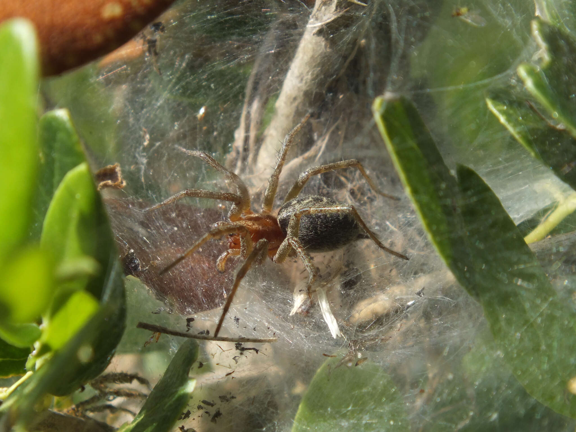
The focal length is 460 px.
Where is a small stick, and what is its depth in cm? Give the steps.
Location: (200, 336)
Endpoints: (136, 327), (275, 341)
Apparent size = sqrt((275 - 136)^2 + (341 - 327)^2) = 140 px
Actual size ≈ 1.6 cm
Distance = focal length * actual size / apparent size = 460 * 1.6 / 140 = 5.3 cm
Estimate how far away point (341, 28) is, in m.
0.066
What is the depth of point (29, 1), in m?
0.043
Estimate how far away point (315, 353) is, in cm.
5.6
